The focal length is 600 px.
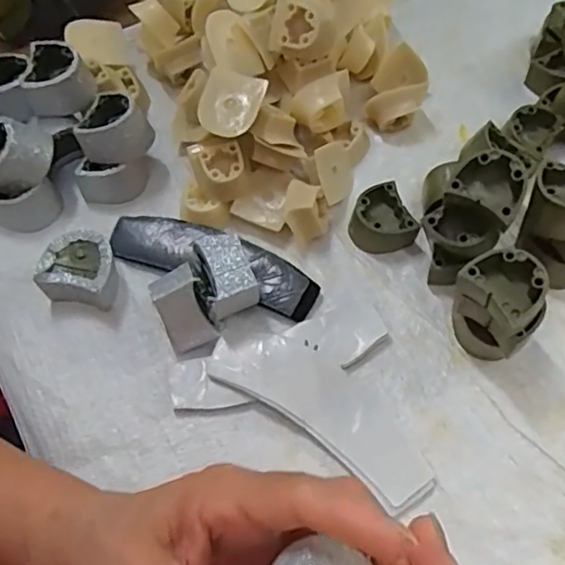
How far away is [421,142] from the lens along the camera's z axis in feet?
1.589

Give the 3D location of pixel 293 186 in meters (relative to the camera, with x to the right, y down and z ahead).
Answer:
(0.008, -0.069, 0.439)

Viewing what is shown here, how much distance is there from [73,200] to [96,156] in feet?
0.146

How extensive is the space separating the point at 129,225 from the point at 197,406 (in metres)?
0.151

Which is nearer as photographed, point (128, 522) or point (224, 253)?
point (128, 522)

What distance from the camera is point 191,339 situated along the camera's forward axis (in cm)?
39.8

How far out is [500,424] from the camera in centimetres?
38.3

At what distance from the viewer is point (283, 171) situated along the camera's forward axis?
0.462 m

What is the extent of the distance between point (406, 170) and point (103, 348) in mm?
269

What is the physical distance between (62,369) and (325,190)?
8.74 inches

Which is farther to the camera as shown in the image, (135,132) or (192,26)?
(192,26)

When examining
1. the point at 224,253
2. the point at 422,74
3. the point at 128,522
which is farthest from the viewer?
the point at 422,74

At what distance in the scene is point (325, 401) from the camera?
0.387 meters

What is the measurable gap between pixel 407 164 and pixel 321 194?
0.090 meters

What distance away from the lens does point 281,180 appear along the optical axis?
457 millimetres

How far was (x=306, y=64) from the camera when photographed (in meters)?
0.453

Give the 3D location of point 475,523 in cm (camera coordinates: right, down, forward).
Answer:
(11.4, 14.2, 35.7)

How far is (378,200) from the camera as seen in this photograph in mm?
449

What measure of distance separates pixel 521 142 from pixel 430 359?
190 millimetres

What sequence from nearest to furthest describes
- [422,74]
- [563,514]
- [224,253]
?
[563,514] → [224,253] → [422,74]

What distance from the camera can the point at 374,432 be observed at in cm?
37.9

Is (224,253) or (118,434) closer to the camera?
(118,434)

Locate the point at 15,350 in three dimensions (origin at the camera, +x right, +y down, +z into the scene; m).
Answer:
(-0.183, 0.046, 0.414)
